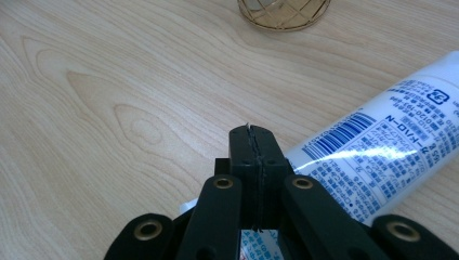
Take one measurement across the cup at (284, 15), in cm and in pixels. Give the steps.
Actual size ≈ 5.6 cm
Endpoints: (244, 15), (320, 15)
Size in the image = 320 - 244 = 76 px
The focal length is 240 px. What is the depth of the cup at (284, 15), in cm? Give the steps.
Distance = focal length * actual size / size in the image = 240 * 5.6 / 76 = 17.7 cm
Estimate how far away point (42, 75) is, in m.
0.178
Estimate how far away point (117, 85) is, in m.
0.166
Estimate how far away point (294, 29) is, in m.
0.172
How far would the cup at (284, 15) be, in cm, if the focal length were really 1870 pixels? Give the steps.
Distance = focal length * actual size / size in the image = 1870 * 5.6 / 76 = 137.8 cm
